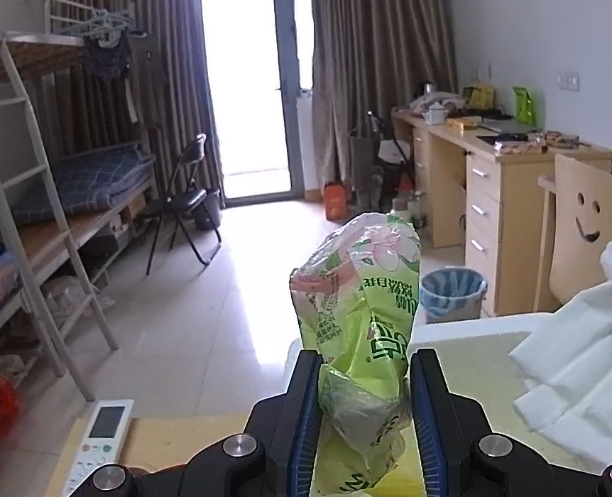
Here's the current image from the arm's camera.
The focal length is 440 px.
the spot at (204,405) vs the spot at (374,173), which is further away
Of the spot at (204,405) and the spot at (374,173), the one sitting further away is the spot at (374,173).
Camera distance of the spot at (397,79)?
The scene depth at the spot at (397,79) is 10.6 feet.
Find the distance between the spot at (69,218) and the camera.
The spot at (69,218) is at a depth of 8.2 feet.
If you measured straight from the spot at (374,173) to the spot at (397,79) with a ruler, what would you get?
The segment joining the spot at (374,173) and the spot at (397,79) has a length of 2.7 feet.
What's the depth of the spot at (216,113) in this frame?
The range from the camera to the spot at (216,113) is 11.5 feet.
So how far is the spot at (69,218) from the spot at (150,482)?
Straight-line distance, the spot at (69,218) to the spot at (150,482): 9.3 feet.
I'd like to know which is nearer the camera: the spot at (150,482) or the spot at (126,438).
Depth-wise, of the spot at (150,482) and the spot at (126,438), the nearer is the spot at (150,482).
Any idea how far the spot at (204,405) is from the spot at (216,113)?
Straight-line distance, the spot at (204,405) to the spot at (216,113): 8.7 feet.
